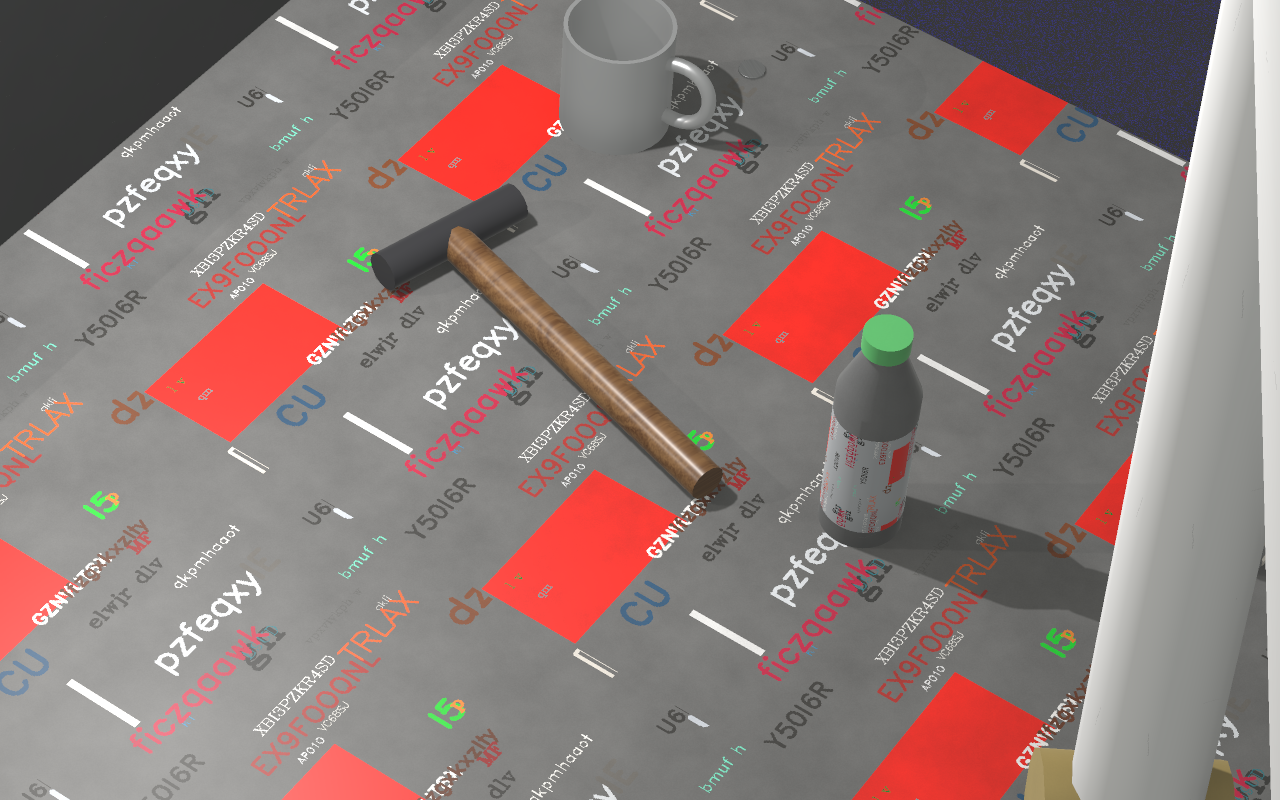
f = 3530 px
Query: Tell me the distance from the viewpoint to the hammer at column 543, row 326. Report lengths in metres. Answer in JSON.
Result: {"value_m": 2.27}
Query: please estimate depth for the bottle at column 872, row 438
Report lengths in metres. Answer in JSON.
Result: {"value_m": 2.11}
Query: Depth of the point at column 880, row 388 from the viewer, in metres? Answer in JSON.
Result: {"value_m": 2.09}
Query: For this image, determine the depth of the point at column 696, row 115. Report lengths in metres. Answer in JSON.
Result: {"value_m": 2.39}
